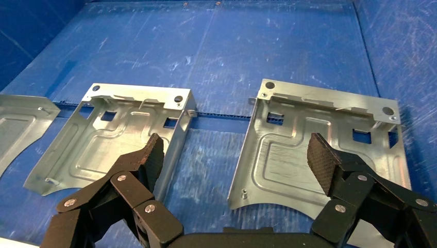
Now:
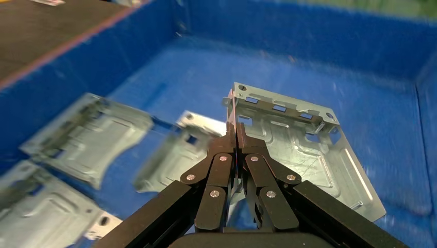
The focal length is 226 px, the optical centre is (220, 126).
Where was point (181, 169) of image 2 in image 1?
[97, 153]
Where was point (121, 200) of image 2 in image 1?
[22, 211]
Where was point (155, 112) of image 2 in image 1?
[62, 96]
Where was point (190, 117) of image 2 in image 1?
[97, 88]
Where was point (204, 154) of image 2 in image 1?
[124, 128]
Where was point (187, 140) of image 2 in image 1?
[102, 118]
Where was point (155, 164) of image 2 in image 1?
[61, 155]
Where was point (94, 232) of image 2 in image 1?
out of view
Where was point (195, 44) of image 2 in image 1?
[106, 10]
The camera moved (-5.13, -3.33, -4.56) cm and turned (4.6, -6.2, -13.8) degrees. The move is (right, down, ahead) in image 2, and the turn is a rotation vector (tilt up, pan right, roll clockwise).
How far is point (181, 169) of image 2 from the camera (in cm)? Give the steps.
In image 1: (97, 153)
Lens distortion: small
With the camera's turn undone = (97, 153) rotated by (-4.6, 6.2, 13.8) degrees = (121, 143)
Disparity in x = 121 - 181 = -60 px
Pixels from centre = 121 - 220 = -99 px
Depth = (focal length * move right - pixels from centre * move ahead) / disparity = (226 * (-5.13) - (-99) * (-4.56)) / (-60) = (-1159.38 - 451.44) / (-60) = -1610.82 / (-60) = 26.8 cm
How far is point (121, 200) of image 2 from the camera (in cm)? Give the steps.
In image 1: (22, 211)
Lens distortion: small
With the camera's turn undone = (22, 211) rotated by (-4.6, 6.2, 13.8) degrees = (42, 179)
Disparity in x = 42 - 121 = -79 px
Pixels from centre = 42 - 220 = -178 px
Depth = (focal length * move right - pixels from centre * move ahead) / disparity = (226 * (-5.13) - (-178) * (-4.56)) / (-79) = (-1159.38 - 811.68) / (-79) = -1971.06 / (-79) = 25.0 cm
